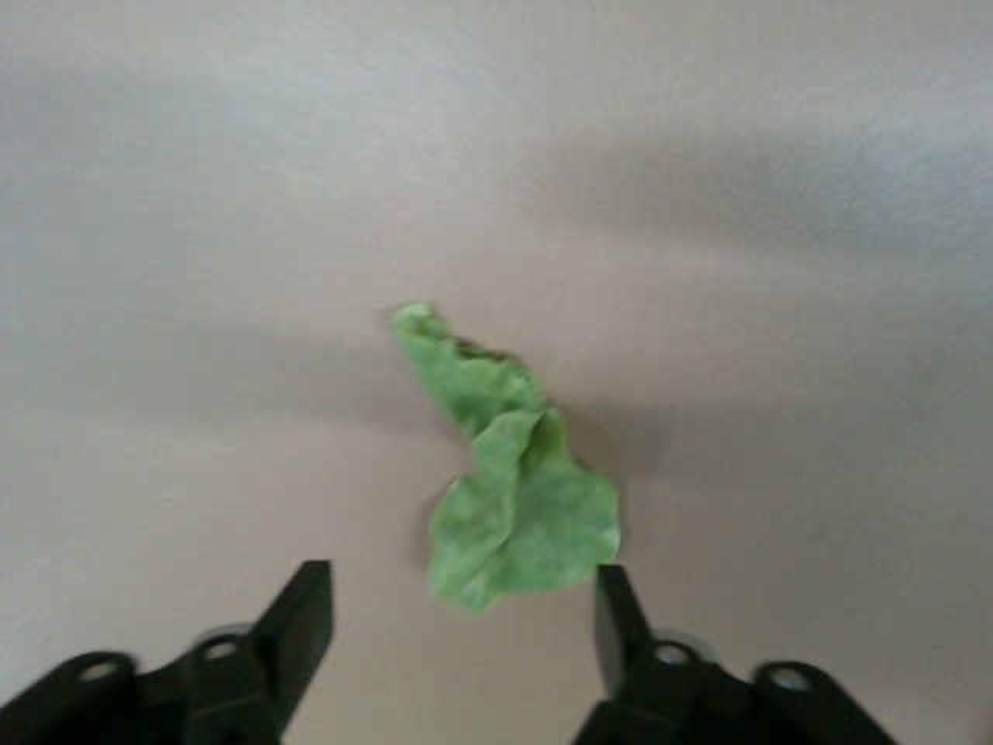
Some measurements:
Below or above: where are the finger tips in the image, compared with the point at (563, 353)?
Below

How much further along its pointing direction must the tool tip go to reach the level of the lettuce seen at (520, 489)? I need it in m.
0.093 m

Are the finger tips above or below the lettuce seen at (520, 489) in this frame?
Below

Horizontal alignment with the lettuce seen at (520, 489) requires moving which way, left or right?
Right

